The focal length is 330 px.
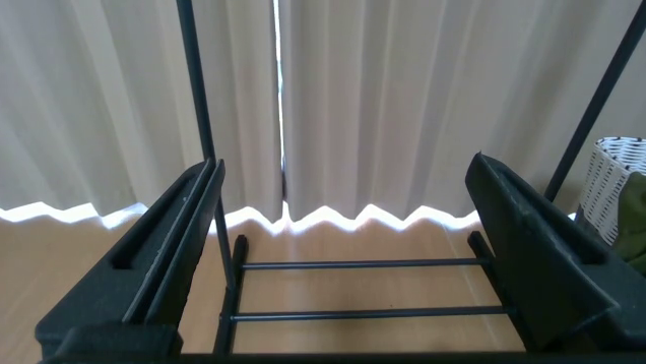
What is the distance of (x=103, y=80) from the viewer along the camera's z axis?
868mm

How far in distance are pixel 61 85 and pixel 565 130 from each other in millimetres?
1358

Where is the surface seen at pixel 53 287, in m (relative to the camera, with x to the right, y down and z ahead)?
(-0.739, 0.288, 0.893)

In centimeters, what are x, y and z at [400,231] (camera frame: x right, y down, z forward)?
(25.5, 16.2, 110.5)

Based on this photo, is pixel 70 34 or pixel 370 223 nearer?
pixel 70 34

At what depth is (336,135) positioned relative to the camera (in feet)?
3.073

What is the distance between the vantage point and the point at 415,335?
814 millimetres

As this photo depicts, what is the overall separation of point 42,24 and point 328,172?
31.42 inches

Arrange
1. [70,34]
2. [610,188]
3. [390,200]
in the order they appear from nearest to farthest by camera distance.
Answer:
[610,188], [70,34], [390,200]

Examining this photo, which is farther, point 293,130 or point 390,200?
point 390,200

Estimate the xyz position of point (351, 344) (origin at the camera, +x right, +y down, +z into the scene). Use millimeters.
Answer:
(67, 386, 790)

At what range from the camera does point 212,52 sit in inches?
31.65

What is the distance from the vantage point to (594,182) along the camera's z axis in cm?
68.5

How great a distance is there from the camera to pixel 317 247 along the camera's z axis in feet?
3.403

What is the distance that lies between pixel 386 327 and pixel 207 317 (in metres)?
0.449

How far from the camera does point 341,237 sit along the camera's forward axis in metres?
1.077

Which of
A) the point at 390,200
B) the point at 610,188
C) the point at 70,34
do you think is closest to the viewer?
the point at 610,188

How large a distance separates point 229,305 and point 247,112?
0.510 m

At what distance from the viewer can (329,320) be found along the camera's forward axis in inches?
33.01

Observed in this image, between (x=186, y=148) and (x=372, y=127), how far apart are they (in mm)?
541

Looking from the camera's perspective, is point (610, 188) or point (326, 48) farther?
point (326, 48)

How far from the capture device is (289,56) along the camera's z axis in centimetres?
78.4

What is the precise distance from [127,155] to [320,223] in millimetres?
639
